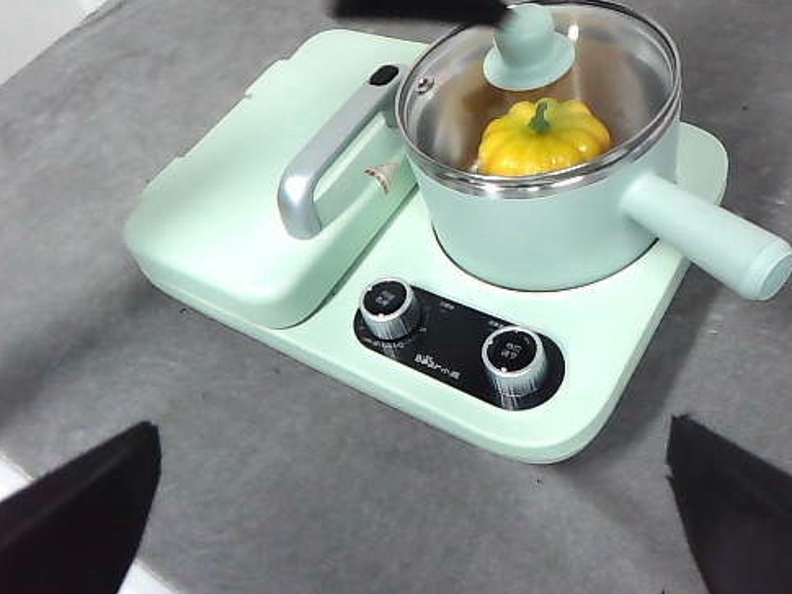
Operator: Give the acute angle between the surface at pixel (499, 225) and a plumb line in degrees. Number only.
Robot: 0
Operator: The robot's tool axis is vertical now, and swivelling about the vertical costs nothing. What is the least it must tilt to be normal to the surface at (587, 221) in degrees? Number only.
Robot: 89
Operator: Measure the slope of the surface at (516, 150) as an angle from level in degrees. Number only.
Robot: 13
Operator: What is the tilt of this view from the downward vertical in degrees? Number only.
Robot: 40
